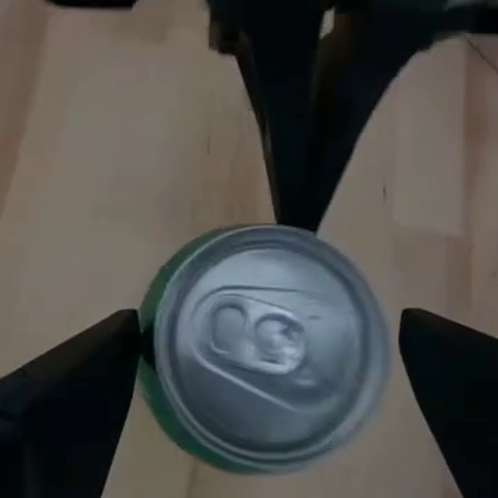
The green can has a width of 5.7 cm.
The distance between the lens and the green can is 10.4 cm.
